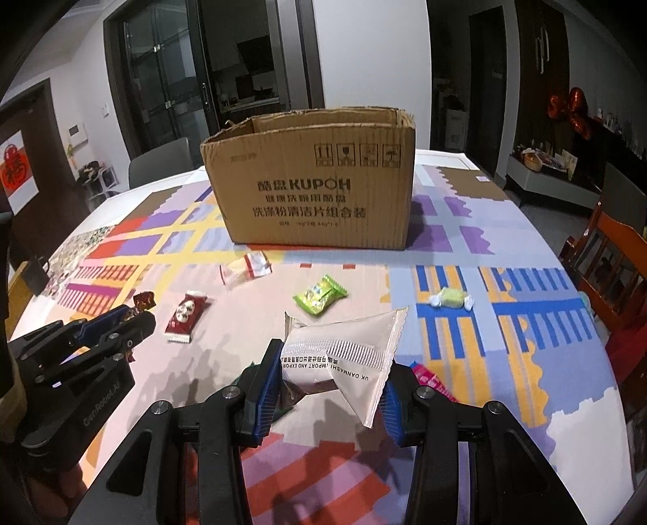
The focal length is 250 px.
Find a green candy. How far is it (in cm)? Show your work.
Position in the image: (320, 297)
Edges: (302, 309), (337, 283)
Apparent size = sqrt((337 - 302)^2 + (309 - 283)^2) = 44 px
Real size ≈ 4.3 cm
Distance = focal length * real size / apparent size = 250 * 4.3 / 44 = 24.4 cm
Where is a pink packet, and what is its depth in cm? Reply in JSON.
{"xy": [429, 378], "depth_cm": 15.8}
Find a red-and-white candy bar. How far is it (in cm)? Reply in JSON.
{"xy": [186, 311], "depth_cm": 23.3}
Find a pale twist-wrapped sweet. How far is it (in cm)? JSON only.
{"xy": [451, 299], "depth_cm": 22.5}
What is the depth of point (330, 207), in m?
0.264
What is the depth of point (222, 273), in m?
0.285
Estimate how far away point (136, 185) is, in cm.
78.2
